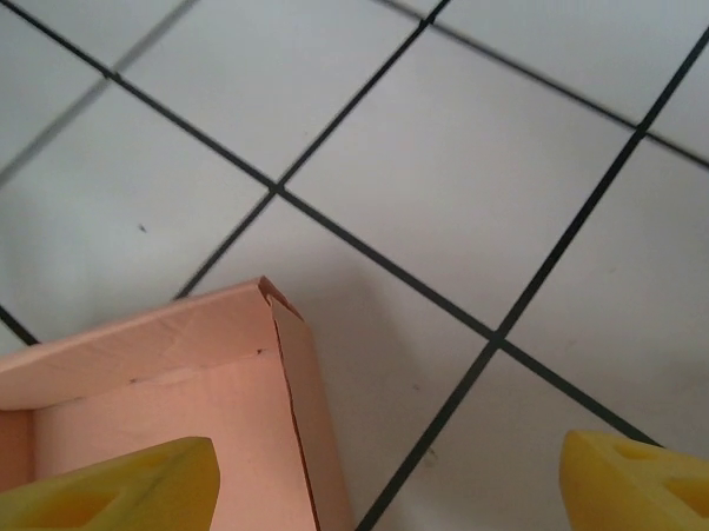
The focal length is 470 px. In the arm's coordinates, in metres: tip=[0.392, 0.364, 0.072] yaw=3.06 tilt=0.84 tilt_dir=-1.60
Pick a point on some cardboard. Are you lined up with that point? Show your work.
Cardboard: pixel (218, 365)
Going straight down, the gripper lands at: (397, 462)
Offset right in the image ≈ -0.061 m
Offset up in the image ≈ 0.033 m
Image right, in the arm's axes = (cos(yaw), sin(yaw)) = (cos(3.06), sin(3.06)) = (-0.997, 0.082)
Image up, in the arm's axes = (-sin(yaw), cos(yaw)) = (-0.082, -0.997)
Move = offset right * image right + offset up * image up = -0.061 * (-0.997, 0.082) + 0.033 * (-0.082, -0.997) = (0.058, -0.038) m
Goal = tip + move = (0.392, 0.364) + (0.058, -0.038) = (0.450, 0.326) m
Length of the move = sqrt(0.058^2 + (-0.038)^2) = 0.069 m
Lined up (within 0.02 m)? 0.069 >= 0.02, so no
